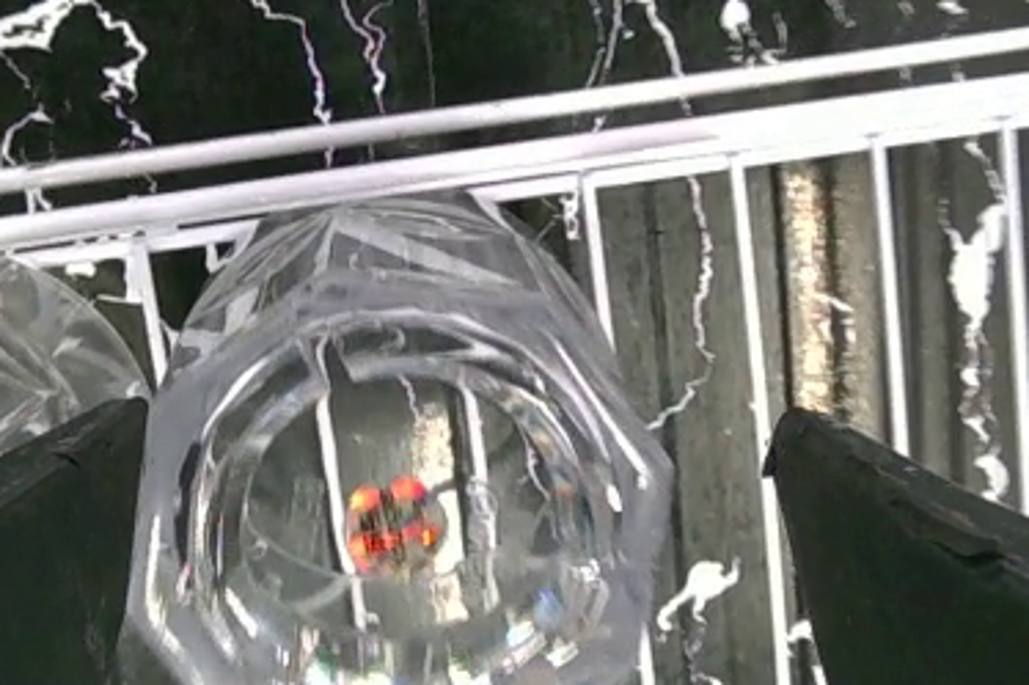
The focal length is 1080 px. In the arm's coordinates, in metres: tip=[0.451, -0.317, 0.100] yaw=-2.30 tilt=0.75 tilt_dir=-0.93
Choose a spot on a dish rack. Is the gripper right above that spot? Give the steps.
Dish rack: at (744, 155)
Where the gripper would land: (469, 429)
Offset right in the picture ≈ 0.077 m
Offset up in the picture ≈ 0.038 m
Picture right, in the arm's axes = (cos(yaw), sin(yaw)) = (cos(-2.30), sin(-2.30)) = (-0.666, -0.746)
Picture up, in the arm's axes = (-sin(yaw), cos(yaw)) = (0.746, -0.666)
Move = offset right × picture right + offset up × picture up = 0.077 × (-0.666, -0.746) + 0.038 × (0.746, -0.666) = (-0.023, -0.083) m
Goal = tip + move = (0.451, -0.317) + (-0.023, -0.083) = (0.428, -0.400) m
Distance to move = √((-0.023)² + (-0.083)²) = 0.086 m
Lined up (within 0.02 m)? 0.086 ≥ 0.02, so no
